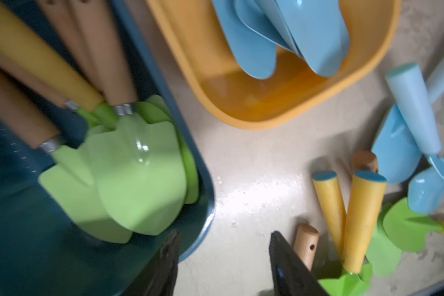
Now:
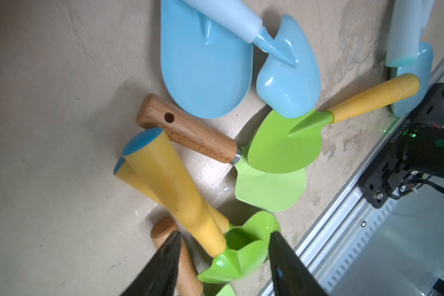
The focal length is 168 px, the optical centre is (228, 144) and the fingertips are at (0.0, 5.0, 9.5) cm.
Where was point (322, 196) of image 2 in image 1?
[398, 288]
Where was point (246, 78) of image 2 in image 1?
[409, 171]
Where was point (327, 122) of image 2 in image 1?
[435, 229]
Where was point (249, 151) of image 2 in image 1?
[383, 215]
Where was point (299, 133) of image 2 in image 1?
[412, 224]
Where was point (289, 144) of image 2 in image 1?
[403, 228]
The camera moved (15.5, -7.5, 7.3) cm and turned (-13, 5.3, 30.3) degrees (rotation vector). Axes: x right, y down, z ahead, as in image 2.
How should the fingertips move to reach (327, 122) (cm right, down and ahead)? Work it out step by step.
Same point in image 1: (435, 229)
Lens distortion: small
With the camera's turn undone = (435, 229) rotated by (13, -5.3, -30.3) degrees = (401, 85)
Shift in x = 401 - 327 = 74 px
Pixels from centre = 401 - 228 = 173 px
Depth = (focal length * move right - pixels from centre * move ahead) / shift = (168 * 15.5 - 173 * 7.3) / 74 = (2604 - 1262.9) / 74 = 1341.1 / 74 = 18.1 cm
Right of the camera: about 10.7 cm
Down from the camera: about -2.2 cm
From the fingertips = (right, down, depth) - fingertips = (10.7, -2.2, 18.1) - (0.0, 5.0, 9.5) = (10.7, -7.2, 8.6) cm
Between the fingers? no
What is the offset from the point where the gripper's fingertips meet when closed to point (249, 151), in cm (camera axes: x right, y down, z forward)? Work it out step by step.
Same point in image 1: (383, 215)
Lens distortion: small
With the camera's turn undone = (383, 215) rotated by (13, -5.3, -30.3) degrees = (359, 97)
Shift in x = 359 - 249 = 110 px
Pixels from centre = 359 - 228 = 131 px
Depth = (focal length * move right - pixels from centre * move ahead) / shift = (168 * 15.5 - 131 * 7.3) / 110 = (2604 - 956.3) / 110 = 1647.7 / 110 = 15.0 cm
Right of the camera = (x - centre x) * depth / focal length = (249 - 228) * 15.0 / 168 = 1.9 cm
Down from the camera = (y - centre y) * depth / focal length = (151 - 144) * 15.0 / 168 = 0.6 cm
From the fingertips = (right, down, depth) - fingertips = (1.9, 0.6, 15.0) - (0.0, 5.0, 9.5) = (1.9, -4.4, 5.5) cm
Between the fingers? no
